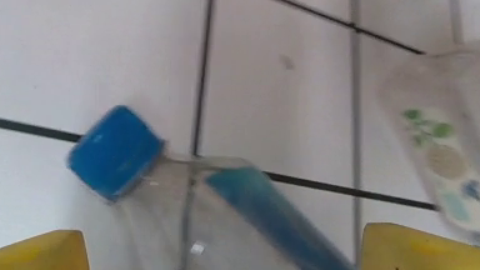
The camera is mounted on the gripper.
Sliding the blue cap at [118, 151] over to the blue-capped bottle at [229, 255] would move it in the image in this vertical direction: down.
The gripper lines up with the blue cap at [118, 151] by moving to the left.
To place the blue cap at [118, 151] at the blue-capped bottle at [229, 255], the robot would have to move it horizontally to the right in the image.
